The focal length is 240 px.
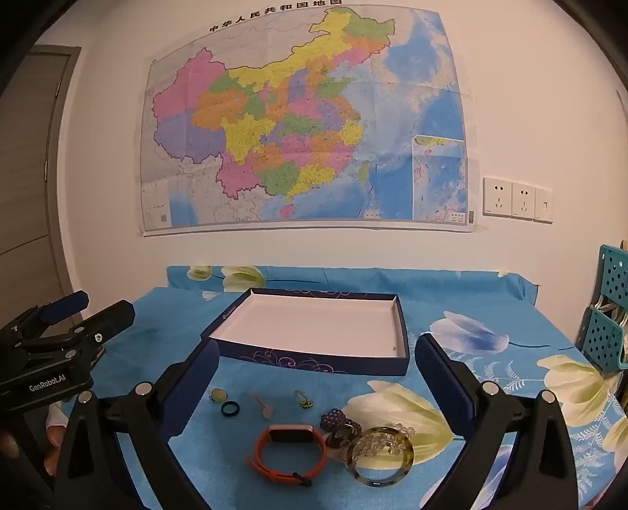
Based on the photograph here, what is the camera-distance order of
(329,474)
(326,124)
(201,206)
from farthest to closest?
(201,206) → (326,124) → (329,474)

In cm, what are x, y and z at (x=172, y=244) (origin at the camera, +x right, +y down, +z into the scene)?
(-42.5, -8.1, 61.9)

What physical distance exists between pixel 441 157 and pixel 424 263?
0.799ft

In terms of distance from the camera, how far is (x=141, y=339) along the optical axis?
0.34 meters

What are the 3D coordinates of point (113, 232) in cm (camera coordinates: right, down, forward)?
(-76.7, -14.7, 66.5)

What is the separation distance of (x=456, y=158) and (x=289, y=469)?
1.976ft

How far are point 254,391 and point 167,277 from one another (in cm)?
57.0

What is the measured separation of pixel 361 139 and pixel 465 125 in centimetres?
25.2

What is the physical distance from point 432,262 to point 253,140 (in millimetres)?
499

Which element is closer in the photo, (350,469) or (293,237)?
(350,469)

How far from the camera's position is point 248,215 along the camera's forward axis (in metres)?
0.55

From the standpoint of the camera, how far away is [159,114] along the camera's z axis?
0.49m

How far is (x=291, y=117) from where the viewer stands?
0.45 m

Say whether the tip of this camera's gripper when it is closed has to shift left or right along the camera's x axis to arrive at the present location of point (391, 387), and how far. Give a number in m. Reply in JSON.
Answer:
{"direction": "right", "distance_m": 0.091}

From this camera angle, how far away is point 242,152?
1.641 feet

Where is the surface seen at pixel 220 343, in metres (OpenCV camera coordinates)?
(-0.137, 0.103, 0.318)

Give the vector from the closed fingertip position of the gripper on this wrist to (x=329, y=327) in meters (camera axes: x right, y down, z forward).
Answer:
(0.022, 0.057, 0.266)

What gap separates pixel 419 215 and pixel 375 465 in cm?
46.9

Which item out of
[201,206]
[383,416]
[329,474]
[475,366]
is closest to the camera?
[329,474]

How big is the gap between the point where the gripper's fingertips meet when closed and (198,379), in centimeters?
6.9

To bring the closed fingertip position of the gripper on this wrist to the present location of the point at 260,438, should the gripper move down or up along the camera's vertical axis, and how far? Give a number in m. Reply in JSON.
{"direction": "down", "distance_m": 0.122}

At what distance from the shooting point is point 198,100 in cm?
46.7

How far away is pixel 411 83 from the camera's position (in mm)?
381

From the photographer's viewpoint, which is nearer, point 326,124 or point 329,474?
point 329,474

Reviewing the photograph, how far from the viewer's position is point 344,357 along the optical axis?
11.02 inches

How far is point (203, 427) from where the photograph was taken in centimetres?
20.2
